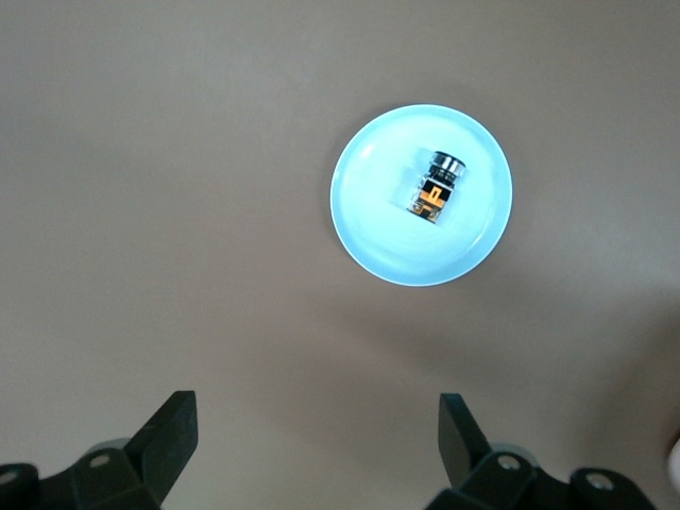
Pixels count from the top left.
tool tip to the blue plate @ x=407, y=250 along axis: 0.29 m
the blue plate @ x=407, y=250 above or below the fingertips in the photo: above
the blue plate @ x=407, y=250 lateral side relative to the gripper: right
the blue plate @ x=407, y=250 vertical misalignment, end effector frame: up by 0.05 m
